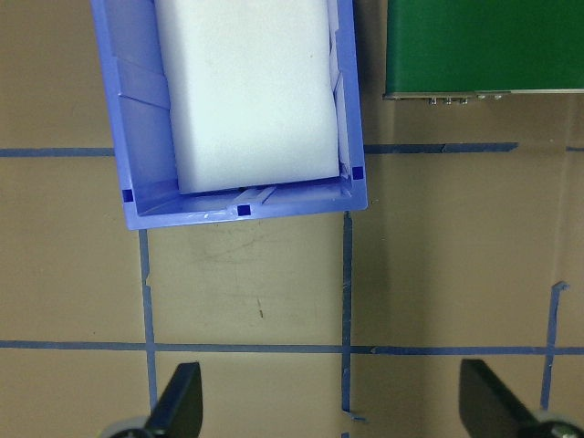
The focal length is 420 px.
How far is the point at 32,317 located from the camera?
1.749 feet

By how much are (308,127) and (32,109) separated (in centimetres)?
32.4

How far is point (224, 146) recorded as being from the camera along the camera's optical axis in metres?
0.439

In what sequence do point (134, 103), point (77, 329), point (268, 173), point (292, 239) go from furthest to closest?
1. point (77, 329)
2. point (292, 239)
3. point (268, 173)
4. point (134, 103)

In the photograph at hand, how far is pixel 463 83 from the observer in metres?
0.385

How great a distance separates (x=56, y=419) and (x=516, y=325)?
59.7 cm

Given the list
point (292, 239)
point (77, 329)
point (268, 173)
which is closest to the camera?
point (268, 173)

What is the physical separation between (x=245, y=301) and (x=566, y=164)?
1.291 ft

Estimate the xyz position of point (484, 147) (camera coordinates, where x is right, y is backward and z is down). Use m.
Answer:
(0.207, -0.462, -0.079)

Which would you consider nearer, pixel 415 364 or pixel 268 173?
pixel 268 173

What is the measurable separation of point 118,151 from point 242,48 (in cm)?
16.6

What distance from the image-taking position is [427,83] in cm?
38.6

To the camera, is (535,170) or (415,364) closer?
(535,170)

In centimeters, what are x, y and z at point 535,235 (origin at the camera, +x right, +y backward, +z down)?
(27.0, -47.6, 1.9)

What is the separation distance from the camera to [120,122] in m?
0.342

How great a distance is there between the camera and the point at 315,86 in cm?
42.7

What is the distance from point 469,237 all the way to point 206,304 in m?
0.319

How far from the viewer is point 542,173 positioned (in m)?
0.464

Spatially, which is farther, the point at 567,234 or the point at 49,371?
the point at 49,371

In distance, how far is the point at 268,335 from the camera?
51.7 centimetres

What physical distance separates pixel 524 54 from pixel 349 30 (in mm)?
175

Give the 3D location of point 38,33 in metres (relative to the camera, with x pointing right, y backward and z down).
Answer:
(-0.287, -0.470, -0.208)

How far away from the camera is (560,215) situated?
471 millimetres
